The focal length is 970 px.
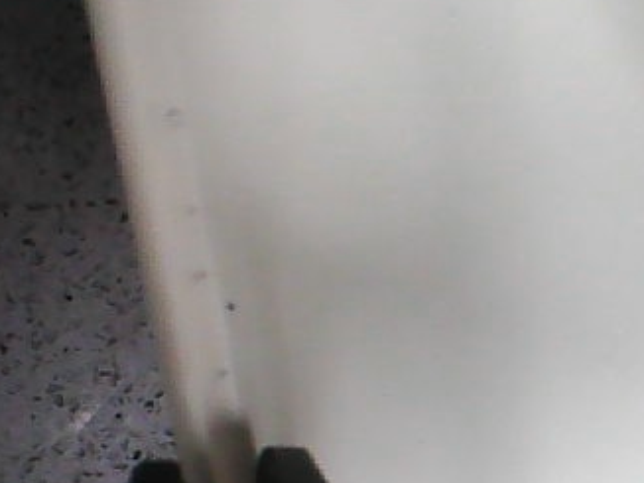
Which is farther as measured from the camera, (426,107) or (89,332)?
(89,332)

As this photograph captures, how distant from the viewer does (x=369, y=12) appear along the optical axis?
15.2 cm

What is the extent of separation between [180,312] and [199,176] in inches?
0.80

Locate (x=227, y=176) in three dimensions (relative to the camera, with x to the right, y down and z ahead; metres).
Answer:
(-0.014, -0.010, 0.145)

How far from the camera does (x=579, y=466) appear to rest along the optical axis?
0.158 metres

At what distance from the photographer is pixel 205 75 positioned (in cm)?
14.6

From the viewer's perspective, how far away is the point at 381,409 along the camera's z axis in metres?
0.147

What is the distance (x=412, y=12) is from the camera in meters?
0.154

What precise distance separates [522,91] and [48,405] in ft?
0.384

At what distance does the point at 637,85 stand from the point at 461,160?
32mm

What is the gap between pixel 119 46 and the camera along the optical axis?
0.486 feet

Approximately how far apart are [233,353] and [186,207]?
0.074 ft

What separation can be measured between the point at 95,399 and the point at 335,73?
0.098 meters

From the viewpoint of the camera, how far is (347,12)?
15.2 centimetres

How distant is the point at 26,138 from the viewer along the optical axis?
0.205 m

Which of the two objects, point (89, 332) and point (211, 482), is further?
point (89, 332)

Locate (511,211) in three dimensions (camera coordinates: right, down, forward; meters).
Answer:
(0.029, -0.004, 0.156)

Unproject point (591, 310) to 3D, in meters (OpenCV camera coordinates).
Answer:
(0.042, 0.011, 0.159)

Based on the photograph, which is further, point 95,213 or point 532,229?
point 95,213

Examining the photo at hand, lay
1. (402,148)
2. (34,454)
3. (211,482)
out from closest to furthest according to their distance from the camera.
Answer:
(211,482)
(402,148)
(34,454)

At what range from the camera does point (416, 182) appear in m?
0.153

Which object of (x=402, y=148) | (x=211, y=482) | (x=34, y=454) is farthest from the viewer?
(x=34, y=454)

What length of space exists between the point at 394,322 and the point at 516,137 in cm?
3.5
